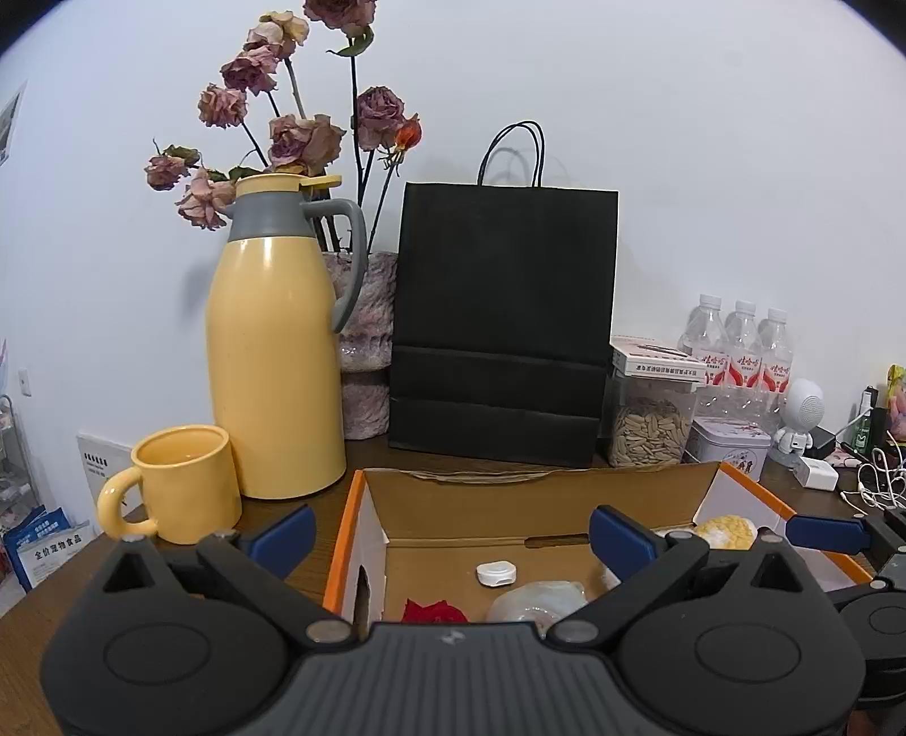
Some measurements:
When a scanner sweeps this picture from top to bottom, does it reach the yellow mug earlier than the yellow jug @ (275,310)?
Answer:
no
Suppose you stand behind the camera facing the same way. Which shoulder, right or left, is the yellow jug closer to?
Answer:
left
